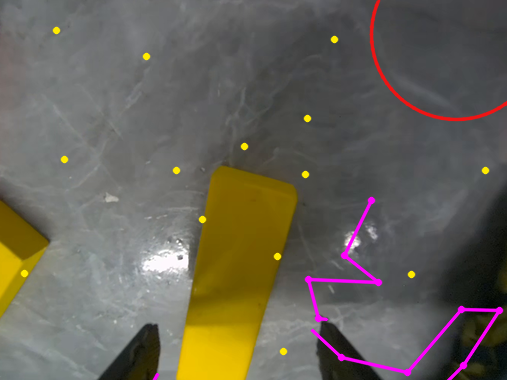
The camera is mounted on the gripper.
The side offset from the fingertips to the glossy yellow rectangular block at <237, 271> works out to 0.003 metres right.
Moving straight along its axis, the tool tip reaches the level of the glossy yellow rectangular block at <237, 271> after 0.009 metres.
